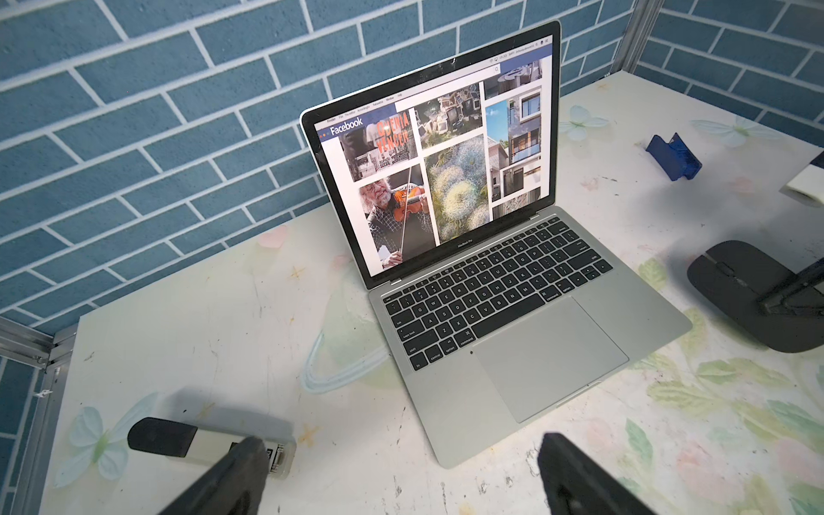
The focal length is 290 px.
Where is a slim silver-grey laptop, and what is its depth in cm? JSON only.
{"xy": [535, 357], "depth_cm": 31.6}
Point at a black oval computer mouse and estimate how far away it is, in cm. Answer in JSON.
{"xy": [731, 286], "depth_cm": 29.7}
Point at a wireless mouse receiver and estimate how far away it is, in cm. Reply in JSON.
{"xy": [160, 437], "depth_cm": 27.6}
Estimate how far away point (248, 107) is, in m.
0.387
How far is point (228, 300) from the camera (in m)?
0.429
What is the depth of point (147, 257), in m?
0.454
